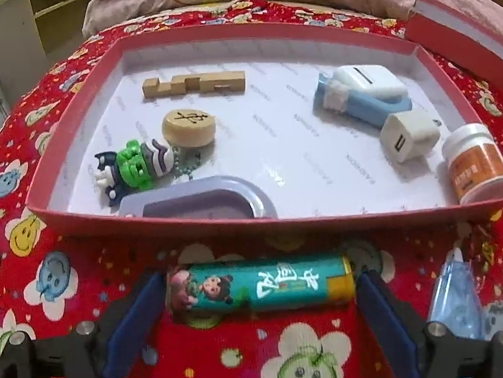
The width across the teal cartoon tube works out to 2.2 centimeters.
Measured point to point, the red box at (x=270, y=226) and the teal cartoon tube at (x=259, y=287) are 2.6 centimeters apart.
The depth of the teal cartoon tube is 10.6 centimeters.
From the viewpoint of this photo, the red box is 10.3 centimeters away.
